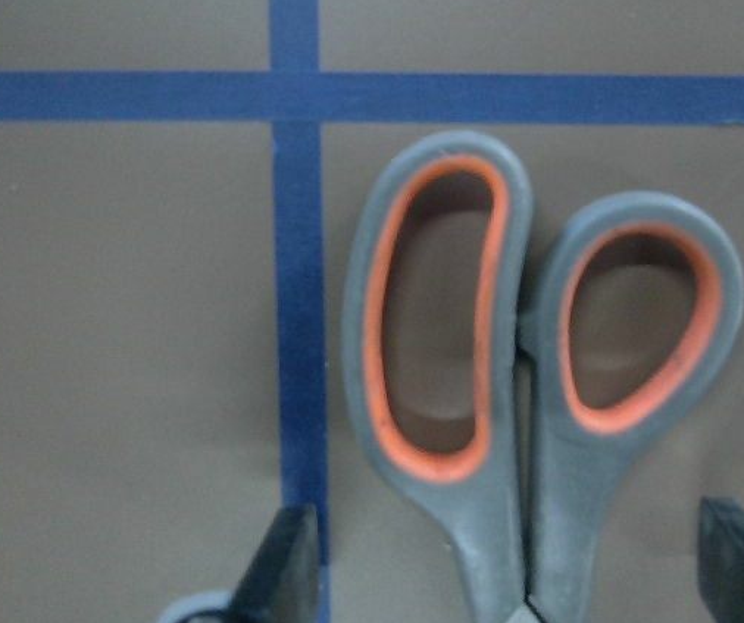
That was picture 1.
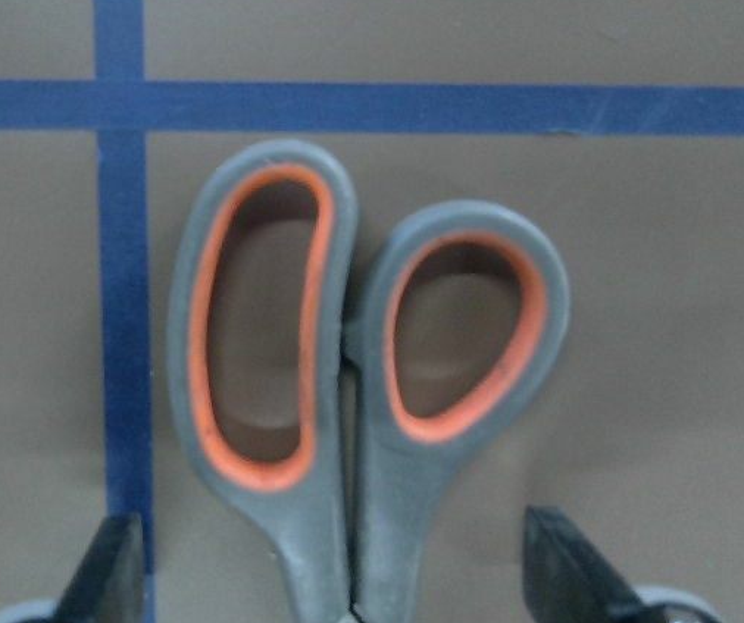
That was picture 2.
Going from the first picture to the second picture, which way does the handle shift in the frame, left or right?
Left.

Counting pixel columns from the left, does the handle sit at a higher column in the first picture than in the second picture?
Yes.

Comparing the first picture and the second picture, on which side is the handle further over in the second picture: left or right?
Left.

